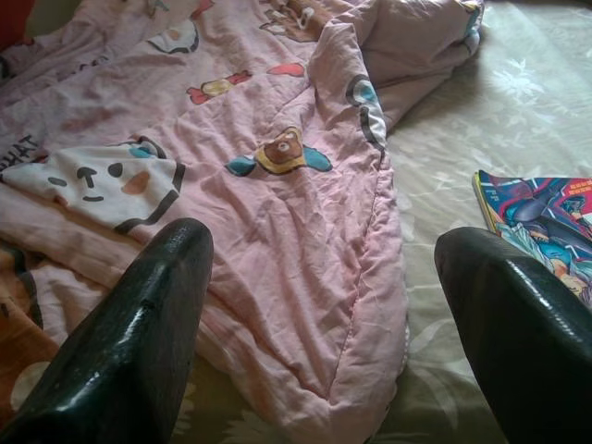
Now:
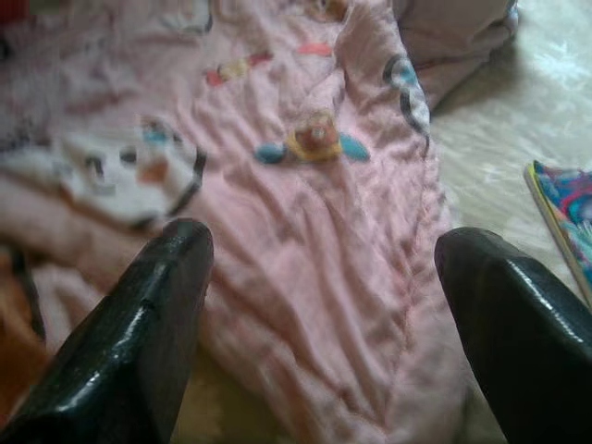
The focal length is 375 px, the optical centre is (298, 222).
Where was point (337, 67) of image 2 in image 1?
[309, 85]
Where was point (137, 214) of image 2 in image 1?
[122, 220]
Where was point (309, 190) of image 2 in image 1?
[274, 198]
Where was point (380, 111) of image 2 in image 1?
[343, 126]
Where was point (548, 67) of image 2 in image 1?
[506, 84]
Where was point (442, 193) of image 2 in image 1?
[393, 200]
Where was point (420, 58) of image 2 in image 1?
[384, 77]
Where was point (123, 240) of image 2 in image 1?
[110, 243]
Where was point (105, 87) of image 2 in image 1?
[97, 105]
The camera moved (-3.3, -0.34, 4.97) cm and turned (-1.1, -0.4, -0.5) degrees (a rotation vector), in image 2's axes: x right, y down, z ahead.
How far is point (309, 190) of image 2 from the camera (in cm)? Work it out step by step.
Match in image 1: (274, 198)
Lens distortion: small
Corrected for the turn = (274, 198) rotated by (1.1, 0.4, 0.5) degrees = (277, 191)
Disparity in x = 277 - 309 = -32 px
Pixels from centre = 277 - 298 = -21 px
Depth = (focal length × move right - pixels from centre × move ahead) / disparity = (375 × (-3.3) - (-21) × 4.97) / (-32) = (-1237.5 - (-104.37)) / (-32) = -1133.13 / (-32) = 35.4 cm
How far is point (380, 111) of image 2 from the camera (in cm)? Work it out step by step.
Match in image 1: (343, 126)
Lens distortion: small
Corrected for the turn = (343, 126) rotated by (1.1, 0.4, 0.5) degrees = (347, 119)
Disparity in x = 347 - 380 = -33 px
Pixels from centre = 347 - 298 = 49 px
Depth = (focal length × move right - pixels from centre × move ahead) / disparity = (375 × (-3.3) - 49 × 4.97) / (-33) = (-1237.5 - 243.53) / (-33) = -1481.03 / (-33) = 44.9 cm
